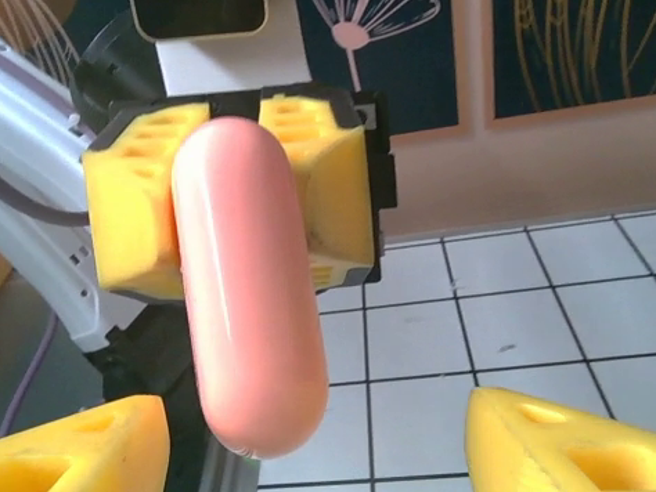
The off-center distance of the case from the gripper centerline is 0.01 metres to the left.
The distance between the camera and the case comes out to 0.08 metres.
